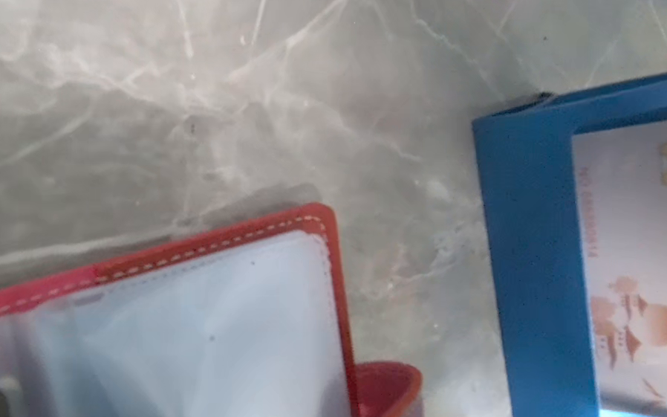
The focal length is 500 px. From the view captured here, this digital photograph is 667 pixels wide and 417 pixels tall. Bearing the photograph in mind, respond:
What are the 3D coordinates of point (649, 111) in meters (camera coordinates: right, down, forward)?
(0.082, -0.025, 0.170)

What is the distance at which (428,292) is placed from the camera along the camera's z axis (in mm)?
157

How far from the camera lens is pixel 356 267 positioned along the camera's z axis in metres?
0.134

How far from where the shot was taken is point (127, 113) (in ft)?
0.285

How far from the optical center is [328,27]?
4.92 inches

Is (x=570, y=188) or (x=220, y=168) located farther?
(x=570, y=188)

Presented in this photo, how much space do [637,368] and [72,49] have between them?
186mm

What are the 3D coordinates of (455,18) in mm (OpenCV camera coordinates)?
(33, -52, 164)

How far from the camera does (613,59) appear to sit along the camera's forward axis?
9.43 inches

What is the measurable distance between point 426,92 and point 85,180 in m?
0.103

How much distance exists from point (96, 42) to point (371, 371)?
0.098 metres

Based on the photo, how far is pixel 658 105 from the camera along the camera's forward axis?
0.548 feet

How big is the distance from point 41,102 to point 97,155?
1.3 cm

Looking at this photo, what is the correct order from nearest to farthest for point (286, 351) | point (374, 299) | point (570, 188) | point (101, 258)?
1. point (101, 258)
2. point (286, 351)
3. point (374, 299)
4. point (570, 188)

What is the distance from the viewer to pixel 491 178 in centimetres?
17.5

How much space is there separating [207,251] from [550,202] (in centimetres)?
11.2

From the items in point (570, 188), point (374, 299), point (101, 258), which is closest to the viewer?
point (101, 258)

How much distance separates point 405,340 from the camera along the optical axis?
0.149m

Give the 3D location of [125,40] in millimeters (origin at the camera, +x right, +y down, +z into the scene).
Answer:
(-39, -30, 86)

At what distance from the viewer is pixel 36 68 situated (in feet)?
0.244

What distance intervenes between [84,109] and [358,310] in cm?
8.4

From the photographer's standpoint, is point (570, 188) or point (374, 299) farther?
point (570, 188)
